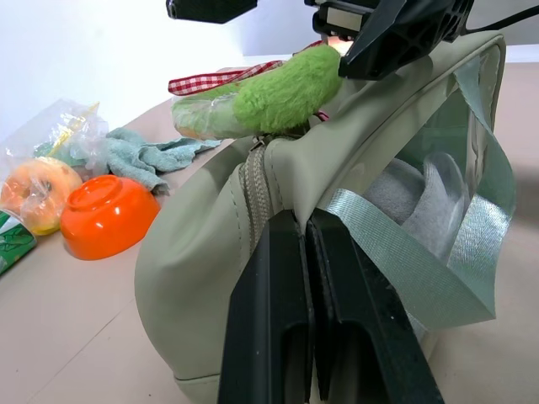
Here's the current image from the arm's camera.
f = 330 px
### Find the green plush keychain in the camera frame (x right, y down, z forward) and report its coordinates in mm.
(1, -35, 114)

